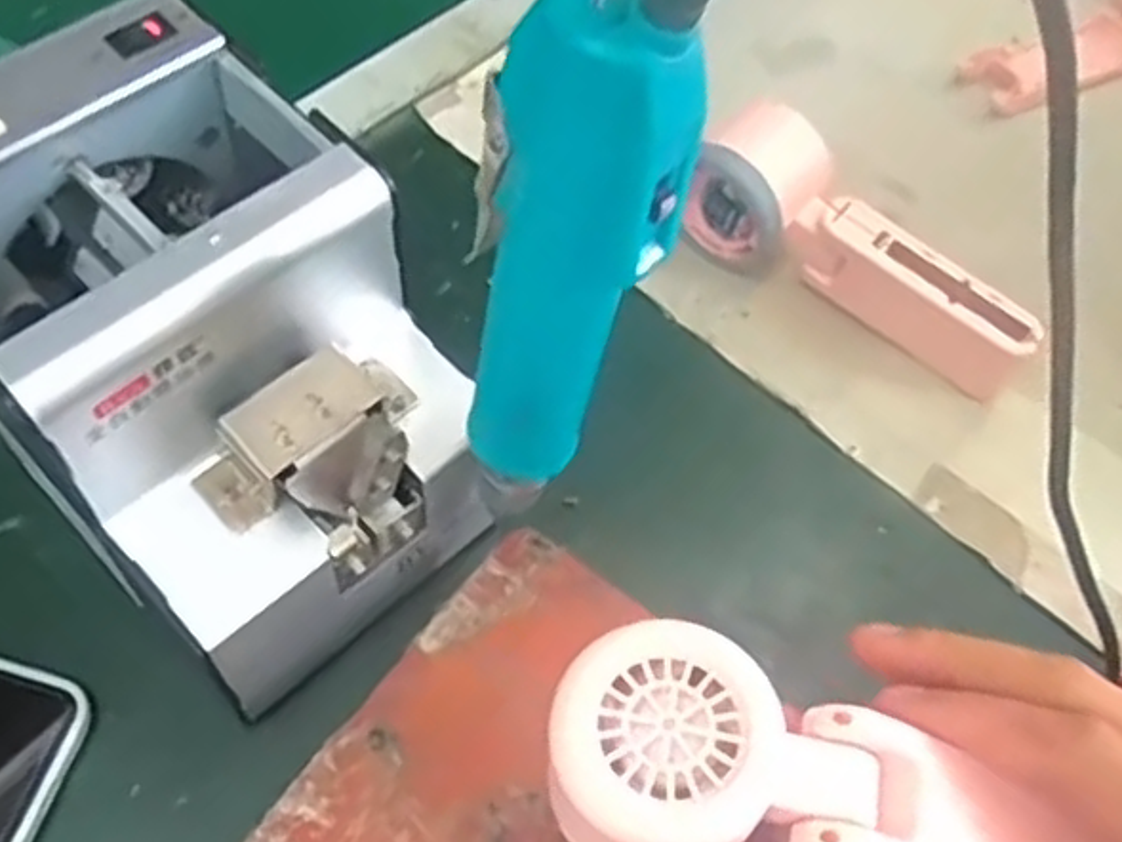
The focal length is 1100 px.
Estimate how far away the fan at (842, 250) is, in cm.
48.0
